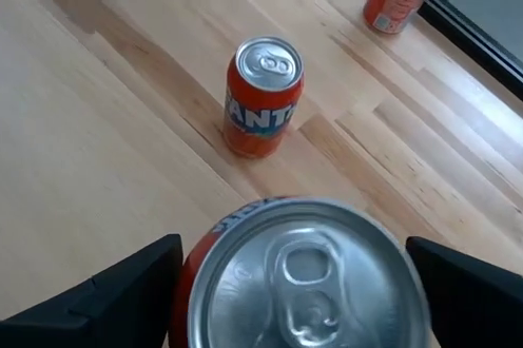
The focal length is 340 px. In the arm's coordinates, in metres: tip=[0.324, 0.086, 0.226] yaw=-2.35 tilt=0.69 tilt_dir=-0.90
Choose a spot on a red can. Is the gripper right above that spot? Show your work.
Red can: at (294, 290)
Going straight down, the gripper lands at: (302, 248)
Offset right in the image ≈ -0.009 m
Offset up in the image ≈ -0.014 m
Image right, in the arm's axes = (cos(yaw), sin(yaw)) = (cos(-2.35), sin(-2.35)) = (-0.703, -0.711)
Image up, in the arm's axes = (-sin(yaw), cos(yaw)) = (0.711, -0.703)
Move = offset right × image right + offset up × image up = -0.009 × (-0.703, -0.711) + (-0.014) × (0.711, -0.703) = (-0.004, 0.016) m
Target = tip + move = (0.324, 0.086) + (-0.004, 0.016) = (0.320, 0.102) m
Length of the move = √((-0.004)² + 0.016²) = 0.016 m
Lined up (within 0.02 m)? 0.016 < 0.02, so yes
